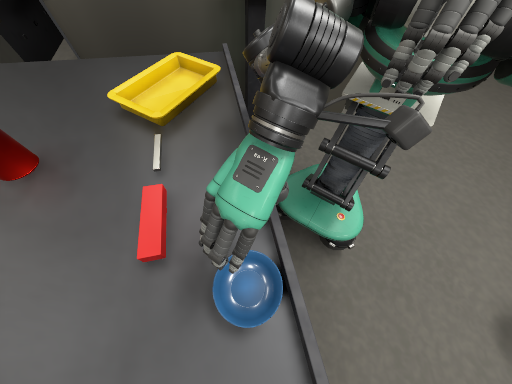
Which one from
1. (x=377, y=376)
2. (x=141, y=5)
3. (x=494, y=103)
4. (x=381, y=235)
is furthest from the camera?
(x=494, y=103)

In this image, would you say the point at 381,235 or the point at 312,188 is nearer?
the point at 312,188

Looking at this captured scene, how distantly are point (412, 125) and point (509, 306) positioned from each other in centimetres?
187.3

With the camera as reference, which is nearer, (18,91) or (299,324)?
(299,324)

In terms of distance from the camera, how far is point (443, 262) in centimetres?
128.9

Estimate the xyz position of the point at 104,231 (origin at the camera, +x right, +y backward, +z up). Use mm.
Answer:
(-336, -437, -88)

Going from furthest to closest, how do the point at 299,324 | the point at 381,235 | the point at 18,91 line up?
1. the point at 381,235
2. the point at 18,91
3. the point at 299,324

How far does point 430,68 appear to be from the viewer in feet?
0.637

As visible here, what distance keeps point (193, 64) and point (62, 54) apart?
2904mm

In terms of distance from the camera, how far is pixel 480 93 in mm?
2353

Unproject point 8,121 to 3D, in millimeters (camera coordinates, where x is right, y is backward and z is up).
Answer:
(-748, -596, 213)

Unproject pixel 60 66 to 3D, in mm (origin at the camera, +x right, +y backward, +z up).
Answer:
(-752, -758, 483)

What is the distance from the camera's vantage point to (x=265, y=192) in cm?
19.3

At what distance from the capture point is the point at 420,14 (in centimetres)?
18.5

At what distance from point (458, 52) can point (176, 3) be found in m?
1.436

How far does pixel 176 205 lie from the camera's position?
0.478 m

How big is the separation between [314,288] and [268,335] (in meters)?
0.937

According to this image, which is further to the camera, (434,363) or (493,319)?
(493,319)

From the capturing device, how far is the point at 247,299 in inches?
14.78

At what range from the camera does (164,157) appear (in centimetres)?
55.2

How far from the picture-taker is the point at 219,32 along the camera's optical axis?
1244 millimetres

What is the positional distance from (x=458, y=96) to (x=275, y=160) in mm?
3331

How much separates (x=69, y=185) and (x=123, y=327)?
373 millimetres
